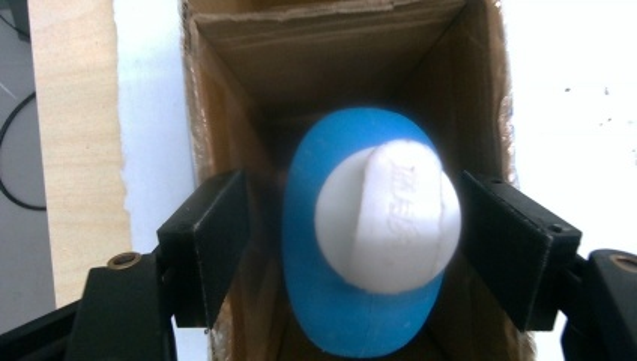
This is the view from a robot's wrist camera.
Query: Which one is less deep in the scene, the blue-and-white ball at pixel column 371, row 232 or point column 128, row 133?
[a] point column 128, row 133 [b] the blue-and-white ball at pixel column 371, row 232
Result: b
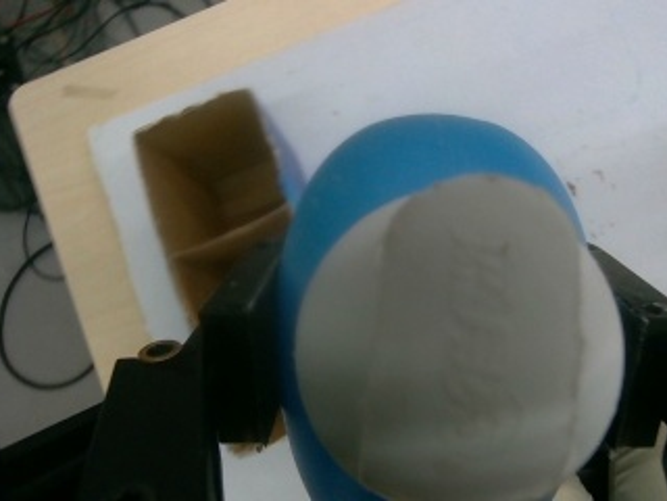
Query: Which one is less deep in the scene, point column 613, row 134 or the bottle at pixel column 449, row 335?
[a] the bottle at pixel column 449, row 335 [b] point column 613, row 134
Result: a
